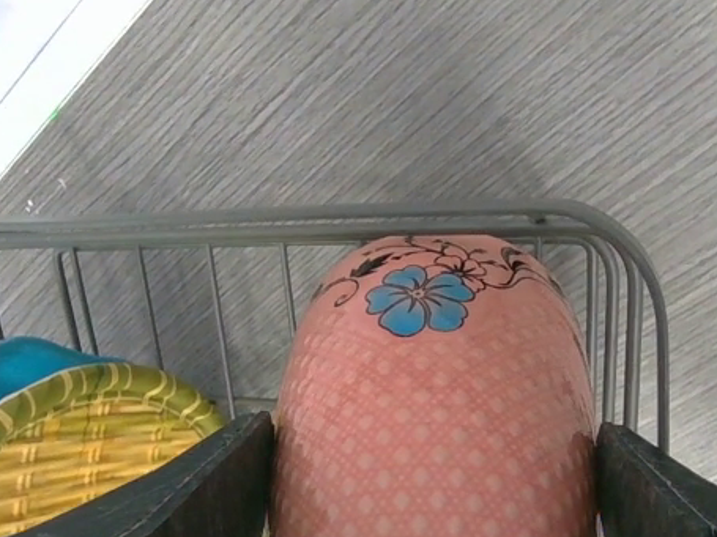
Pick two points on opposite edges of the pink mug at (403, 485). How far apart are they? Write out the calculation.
Real size: about 6.4 cm
Opposite edges: (276, 485), (591, 485)
Size in pixels = 591 - 276 = 315 px
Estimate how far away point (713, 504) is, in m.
0.096
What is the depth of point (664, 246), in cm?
22.8
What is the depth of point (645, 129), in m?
0.218
